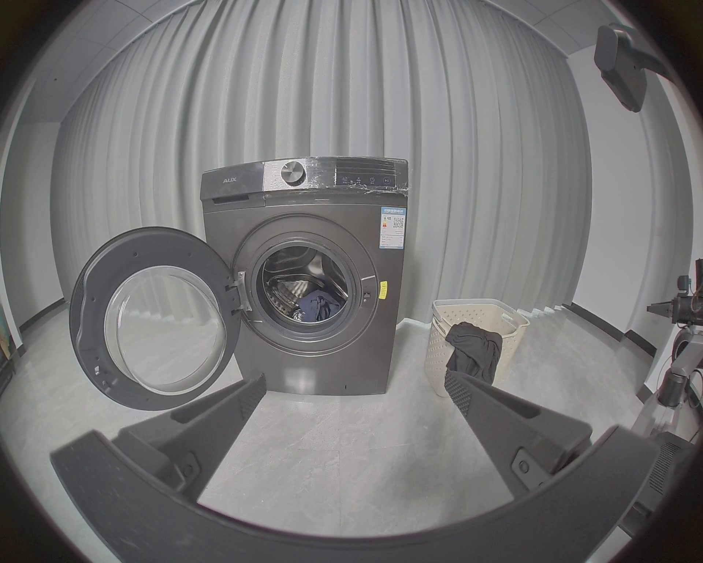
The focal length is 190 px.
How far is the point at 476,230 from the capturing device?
1.063 meters

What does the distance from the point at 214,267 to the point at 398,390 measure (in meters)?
0.816

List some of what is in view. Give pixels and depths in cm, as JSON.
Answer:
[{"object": "dark garment", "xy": [473, 350], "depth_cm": 50.7}, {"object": "cream laundry basket", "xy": [506, 320], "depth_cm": 70.7}, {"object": "grey washing machine", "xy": [330, 373], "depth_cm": 65.3}]

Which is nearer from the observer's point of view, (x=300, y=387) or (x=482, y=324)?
(x=300, y=387)

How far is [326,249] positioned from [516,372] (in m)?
1.107

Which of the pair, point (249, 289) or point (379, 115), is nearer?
point (249, 289)

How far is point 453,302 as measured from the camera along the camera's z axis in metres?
0.796

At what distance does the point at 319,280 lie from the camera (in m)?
0.842

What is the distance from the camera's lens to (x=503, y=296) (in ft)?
4.004

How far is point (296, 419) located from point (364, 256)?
0.635 m

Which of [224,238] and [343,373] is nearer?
[224,238]

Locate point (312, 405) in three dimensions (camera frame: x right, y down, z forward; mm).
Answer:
(-152, 494, 662)

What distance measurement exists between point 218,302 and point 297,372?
38.3 centimetres

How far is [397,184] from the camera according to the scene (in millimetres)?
439

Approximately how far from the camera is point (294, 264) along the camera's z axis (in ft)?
2.681

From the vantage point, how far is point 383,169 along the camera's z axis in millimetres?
433

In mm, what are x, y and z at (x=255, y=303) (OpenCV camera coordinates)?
(-302, 72, 560)

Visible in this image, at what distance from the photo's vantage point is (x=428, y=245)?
3.536 feet
